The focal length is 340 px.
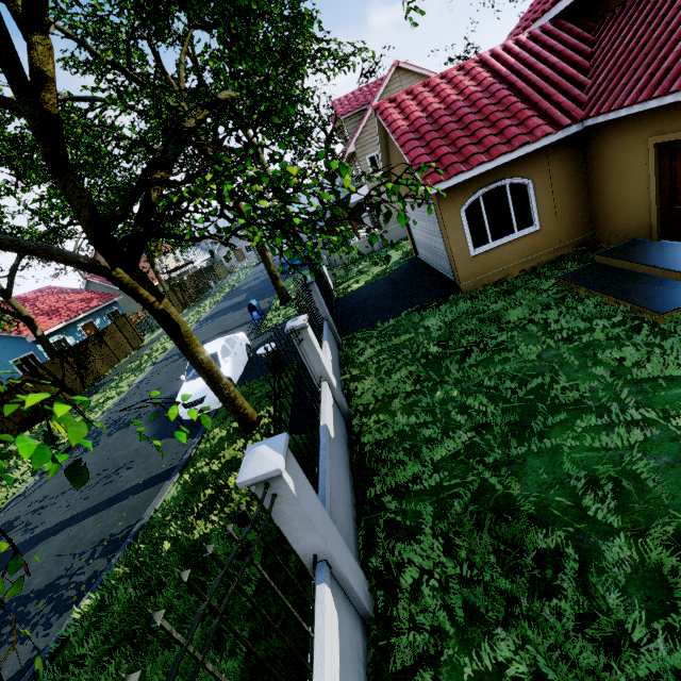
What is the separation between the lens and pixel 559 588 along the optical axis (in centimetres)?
356

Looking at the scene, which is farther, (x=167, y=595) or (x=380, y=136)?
(x=380, y=136)

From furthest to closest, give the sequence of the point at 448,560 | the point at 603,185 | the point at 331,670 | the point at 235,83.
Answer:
the point at 603,185 → the point at 235,83 → the point at 448,560 → the point at 331,670

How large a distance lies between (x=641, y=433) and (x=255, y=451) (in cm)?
469

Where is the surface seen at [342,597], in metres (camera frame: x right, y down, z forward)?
(0.02, 2.69, 3.57)

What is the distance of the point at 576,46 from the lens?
927 centimetres

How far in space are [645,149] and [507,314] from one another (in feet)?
14.3

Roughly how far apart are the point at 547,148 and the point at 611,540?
30.4 feet

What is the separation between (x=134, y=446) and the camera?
35.4 ft

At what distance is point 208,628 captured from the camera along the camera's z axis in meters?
4.38

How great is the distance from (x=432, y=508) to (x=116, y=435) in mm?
12061

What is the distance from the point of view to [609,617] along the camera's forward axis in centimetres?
294

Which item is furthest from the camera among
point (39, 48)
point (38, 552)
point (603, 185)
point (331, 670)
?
point (603, 185)

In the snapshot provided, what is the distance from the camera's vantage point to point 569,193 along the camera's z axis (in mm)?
9289

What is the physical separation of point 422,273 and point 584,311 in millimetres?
6215

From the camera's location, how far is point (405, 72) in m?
21.2

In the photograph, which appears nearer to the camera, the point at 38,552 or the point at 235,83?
the point at 235,83

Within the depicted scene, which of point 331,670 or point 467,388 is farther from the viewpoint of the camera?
point 467,388

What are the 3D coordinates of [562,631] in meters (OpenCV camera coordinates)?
(1.97, 2.58, 3.02)

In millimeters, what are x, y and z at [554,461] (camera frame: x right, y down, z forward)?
(2993, 1686, 4754)

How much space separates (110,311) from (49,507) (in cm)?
2625

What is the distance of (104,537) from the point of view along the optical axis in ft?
24.0

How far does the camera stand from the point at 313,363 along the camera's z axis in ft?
22.0
